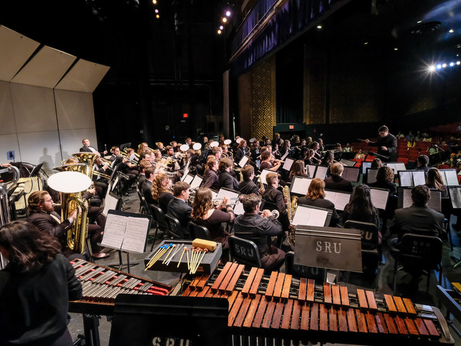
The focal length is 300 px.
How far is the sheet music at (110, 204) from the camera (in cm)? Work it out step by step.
Endpoints: (111, 195), (106, 216)
Actual size ~ 34.2 cm
Size in the image = sqrt((111 - 106)**2 + (216 - 195)**2) = 22 px
Distance from the camera = focal length * actual size / size in the image = 300 * 34.2 / 22 = 466.4 cm
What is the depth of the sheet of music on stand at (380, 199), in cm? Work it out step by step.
Endpoints: (379, 189), (379, 209)
Actual size ~ 33.9 cm
Size in the image = 209 - 189 = 20 px
Distance from the camera = focal length * actual size / size in the image = 300 * 33.9 / 20 = 508.5 cm
